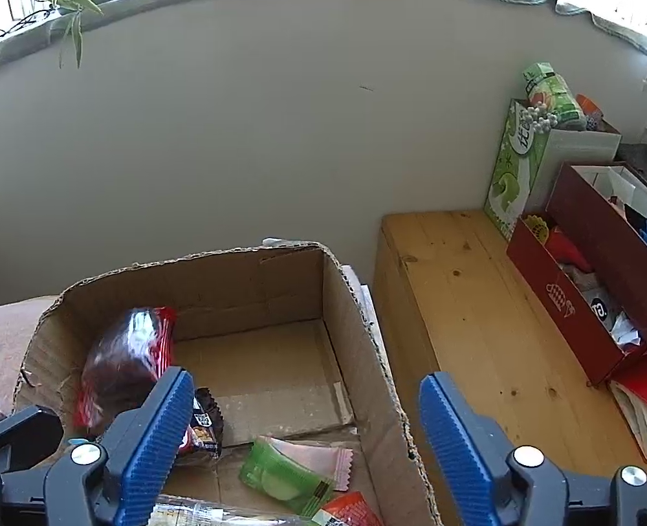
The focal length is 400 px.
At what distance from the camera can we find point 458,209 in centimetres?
76.5

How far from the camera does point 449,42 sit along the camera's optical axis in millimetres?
526

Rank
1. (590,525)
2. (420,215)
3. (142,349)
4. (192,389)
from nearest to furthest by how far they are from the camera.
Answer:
(590,525) < (192,389) < (142,349) < (420,215)

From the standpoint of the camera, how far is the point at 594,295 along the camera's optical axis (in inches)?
19.86

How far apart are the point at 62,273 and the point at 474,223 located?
85.0 cm

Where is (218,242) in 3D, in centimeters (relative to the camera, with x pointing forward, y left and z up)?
(72.9, 19.6, 3.9)

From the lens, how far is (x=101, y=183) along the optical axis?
1.956 feet

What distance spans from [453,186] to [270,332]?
58.6cm

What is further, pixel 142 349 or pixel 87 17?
pixel 87 17

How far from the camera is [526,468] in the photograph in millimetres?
69

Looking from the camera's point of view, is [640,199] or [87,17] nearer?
[87,17]

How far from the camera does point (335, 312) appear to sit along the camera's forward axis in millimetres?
220

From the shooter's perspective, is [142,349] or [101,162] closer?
[142,349]

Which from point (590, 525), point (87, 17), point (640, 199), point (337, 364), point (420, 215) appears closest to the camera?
point (590, 525)

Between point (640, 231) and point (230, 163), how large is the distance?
680 mm

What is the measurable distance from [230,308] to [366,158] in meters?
0.487

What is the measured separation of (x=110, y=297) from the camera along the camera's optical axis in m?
0.208

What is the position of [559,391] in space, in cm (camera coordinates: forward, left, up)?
(47.3, -33.7, -17.9)

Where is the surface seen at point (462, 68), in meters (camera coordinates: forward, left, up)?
(0.558, -0.226, 0.310)

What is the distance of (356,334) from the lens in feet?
0.615

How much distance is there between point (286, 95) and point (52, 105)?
14.69 inches

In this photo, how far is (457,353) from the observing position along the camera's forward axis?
1.742ft

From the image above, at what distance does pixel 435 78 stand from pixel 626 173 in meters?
0.394
